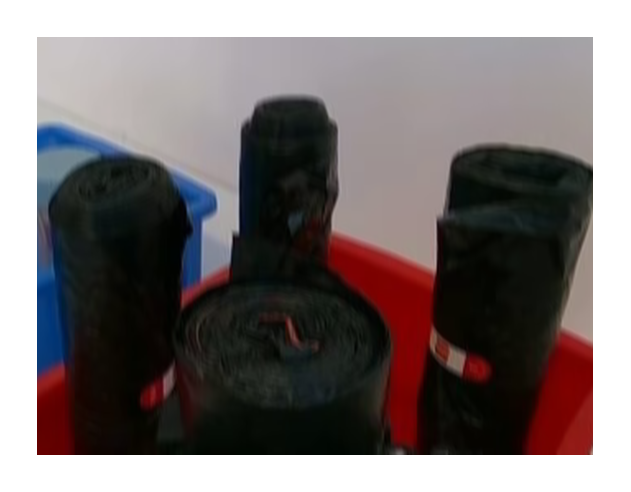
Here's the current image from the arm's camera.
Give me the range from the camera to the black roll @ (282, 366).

5.0 in or so.

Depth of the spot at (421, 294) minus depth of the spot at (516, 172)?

By about 4.2 in.

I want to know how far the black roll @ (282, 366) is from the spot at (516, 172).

That's roughly 5.0 in.

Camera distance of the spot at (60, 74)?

The camera is 25.7 in from the spot at (60, 74).

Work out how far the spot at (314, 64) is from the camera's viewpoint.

The camera is 17.6 in from the spot at (314, 64).

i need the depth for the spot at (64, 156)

Depth: 15.3 in.

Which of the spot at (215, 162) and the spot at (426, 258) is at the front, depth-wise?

The spot at (426, 258) is closer to the camera.

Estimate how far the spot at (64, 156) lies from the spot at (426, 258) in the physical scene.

Looks like 9.8 in.

